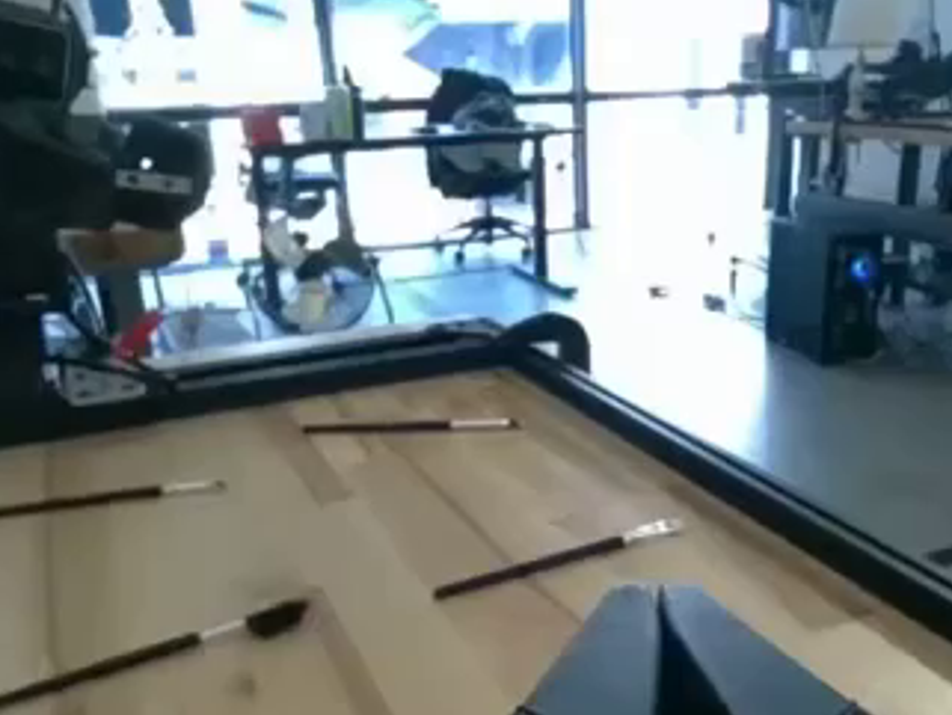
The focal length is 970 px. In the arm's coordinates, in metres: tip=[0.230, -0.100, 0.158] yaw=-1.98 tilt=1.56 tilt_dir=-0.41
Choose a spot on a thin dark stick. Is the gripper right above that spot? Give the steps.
Thin dark stick: at (277, 621)
Where the gripper would land: below the picture
Offset right in the picture ~ -0.155 m
Offset up in the picture ~ 0.289 m
Picture right, in the arm's axes = (cos(yaw), sin(yaw)) = (cos(-1.98), sin(-1.98)) = (-0.398, -0.917)
Picture up, in the arm's axes = (-sin(yaw), cos(yaw)) = (0.917, -0.398)
Move = offset right * picture right + offset up * picture up = -0.155 * (-0.398, -0.917) + 0.289 * (0.917, -0.398) = (0.327, 0.027) m
New position = tip + move = (0.230, -0.100) + (0.327, 0.027) = (0.557, -0.073) m
Distance to move = sqrt(0.327**2 + 0.027**2) = 0.328 m
Lined up (within 0.02 m)? 0.328 >= 0.02, so no
